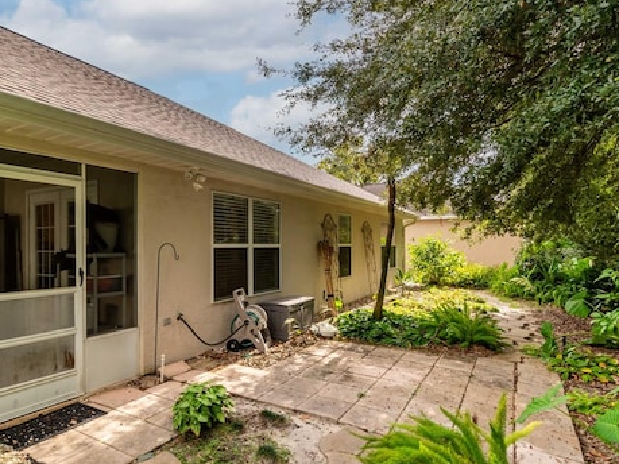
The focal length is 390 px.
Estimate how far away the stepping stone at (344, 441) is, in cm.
293.9
